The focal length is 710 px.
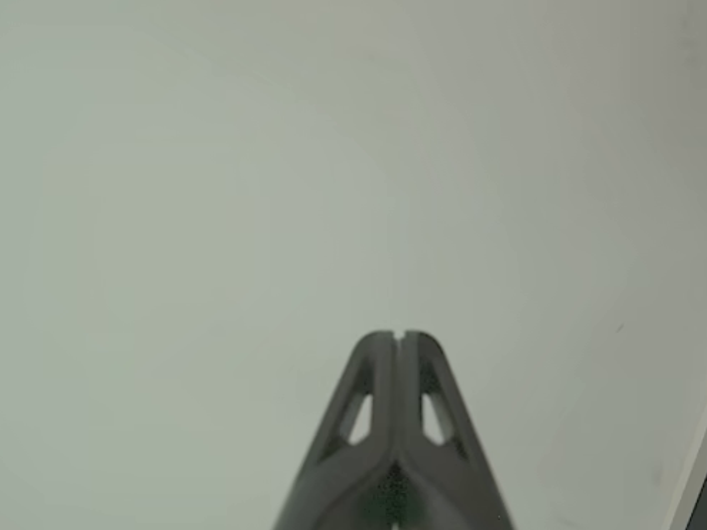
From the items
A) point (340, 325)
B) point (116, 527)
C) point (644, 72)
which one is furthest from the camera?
point (116, 527)

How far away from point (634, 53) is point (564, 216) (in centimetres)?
15.5

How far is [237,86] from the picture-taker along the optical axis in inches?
24.25

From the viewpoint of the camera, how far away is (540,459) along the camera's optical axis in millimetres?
766

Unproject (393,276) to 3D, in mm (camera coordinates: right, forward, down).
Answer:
(38, 682, 11)

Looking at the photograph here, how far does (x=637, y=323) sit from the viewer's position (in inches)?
27.44

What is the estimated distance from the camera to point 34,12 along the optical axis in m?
0.60

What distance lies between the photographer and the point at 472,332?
2.306ft

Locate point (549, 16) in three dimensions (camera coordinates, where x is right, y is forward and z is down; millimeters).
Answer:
(164, 586, -209)

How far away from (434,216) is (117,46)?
12.14 inches

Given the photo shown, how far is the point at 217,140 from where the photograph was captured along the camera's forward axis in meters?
0.64

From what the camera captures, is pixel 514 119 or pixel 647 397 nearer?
pixel 514 119

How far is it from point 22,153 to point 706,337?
688 mm

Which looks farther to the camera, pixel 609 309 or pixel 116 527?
pixel 116 527

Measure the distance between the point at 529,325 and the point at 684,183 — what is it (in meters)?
0.20

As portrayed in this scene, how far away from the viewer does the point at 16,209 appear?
664 mm

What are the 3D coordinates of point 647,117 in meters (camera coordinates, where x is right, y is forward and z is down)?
(0.264, 0.616, -0.133)

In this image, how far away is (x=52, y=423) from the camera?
0.76 m

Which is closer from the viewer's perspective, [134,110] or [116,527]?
[134,110]

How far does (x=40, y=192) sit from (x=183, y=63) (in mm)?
181

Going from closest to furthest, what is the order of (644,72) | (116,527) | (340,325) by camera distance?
(644,72) < (340,325) < (116,527)

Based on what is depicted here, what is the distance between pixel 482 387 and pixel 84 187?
0.43 m

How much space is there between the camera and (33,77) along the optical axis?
61.7 cm
